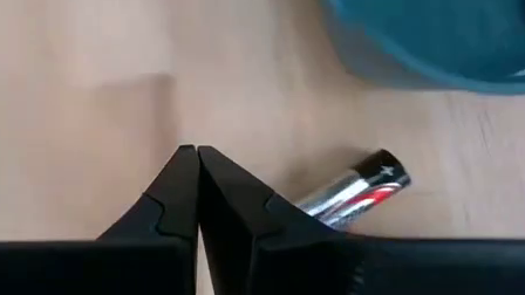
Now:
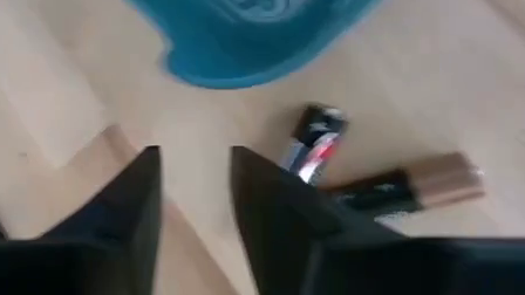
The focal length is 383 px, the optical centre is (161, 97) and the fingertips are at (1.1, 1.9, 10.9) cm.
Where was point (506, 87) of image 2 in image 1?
out of view
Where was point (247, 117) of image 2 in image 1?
[309, 137]
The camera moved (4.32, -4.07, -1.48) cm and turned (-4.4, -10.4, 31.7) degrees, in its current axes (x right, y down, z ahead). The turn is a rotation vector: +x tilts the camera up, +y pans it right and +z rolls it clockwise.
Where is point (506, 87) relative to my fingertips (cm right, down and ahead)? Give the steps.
Match in image 1: out of view, so can't triangulate
Estimated depth ≈ 11.1 cm
Right of the camera ≈ 10.2 cm
Down from the camera ≈ -0.3 cm
Offset = (right, down, depth) - fingertips = (10.2, -0.3, 11.1) - (1.1, 1.9, 10.9) = (9.1, -2.2, 0.2) cm
If I closed now, would that point be between the fingertips? no
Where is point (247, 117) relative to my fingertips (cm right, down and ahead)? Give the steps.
Match in image 1: (309, 137)
Lens distortion: small
With the camera's turn undone = (309, 137) rotated by (4.4, 10.4, -31.7) degrees = (384, -1)
Shift in x = 384 - 247 = 137 px
Pixels from centre = 384 - 161 = 223 px
Depth = (focal length * move right - pixels from centre * move ahead) / shift = (383 * 4.32 - 223 * (-1.48)) / 137 = (1654.56 - (-330.04)) / 137 = 1984.6 / 137 = 14.5 cm
Right of the camera = (x - centre x) * depth / focal length = (247 - 161) * 14.5 / 383 = 3.3 cm
Down from the camera = (y - centre y) * depth / focal length = (117 - 97) * 14.5 / 383 = 0.8 cm
Offset = (right, down, depth) - fingertips = (3.3, 0.8, 14.5) - (1.1, 1.9, 10.9) = (2.2, -1.1, 3.6) cm
If I closed now, would that point be between the fingertips? no
